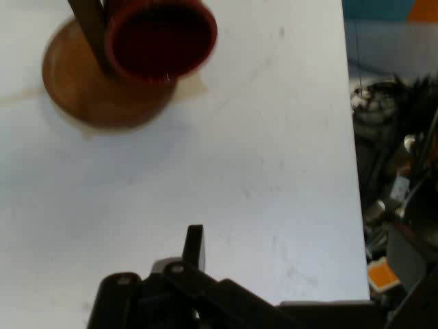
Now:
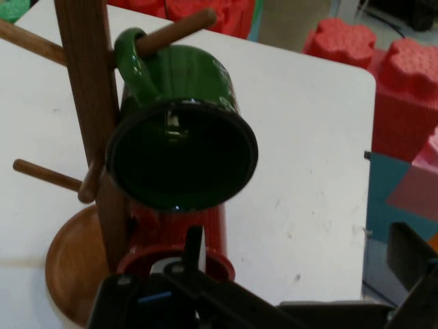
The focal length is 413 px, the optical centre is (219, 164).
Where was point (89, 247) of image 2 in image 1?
[78, 60]
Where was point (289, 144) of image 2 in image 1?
out of view
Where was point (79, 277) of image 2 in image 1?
[79, 87]
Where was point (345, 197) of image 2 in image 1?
out of view
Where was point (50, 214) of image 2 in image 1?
[30, 46]
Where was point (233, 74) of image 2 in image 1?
out of view
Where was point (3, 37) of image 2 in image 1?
out of view
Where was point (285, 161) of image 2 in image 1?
out of view
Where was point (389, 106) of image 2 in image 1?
out of view
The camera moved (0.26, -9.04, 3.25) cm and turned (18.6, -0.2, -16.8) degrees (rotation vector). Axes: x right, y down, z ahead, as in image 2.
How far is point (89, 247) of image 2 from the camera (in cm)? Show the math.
Same point in image 1: (78, 60)
Lens distortion: small
Corrected for the turn = (78, 60) rotated by (-18.6, 0.2, 16.8) degrees = (101, 160)
Disparity in y = 160 - 247 = -87 px
Pixels from centre = 160 - 164 = -4 px
Depth = (focal length * move down - pixels from centre * move ahead) / disparity = (413 * (-9.04) - (-4) * 3.25) / (-87) = (-3733.52 - (-13)) / (-87) = -3720.52 / (-87) = 42.8 cm
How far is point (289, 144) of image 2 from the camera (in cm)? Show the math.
Same point in image 1: out of view, so can't triangulate
Estimated depth: about 57.1 cm
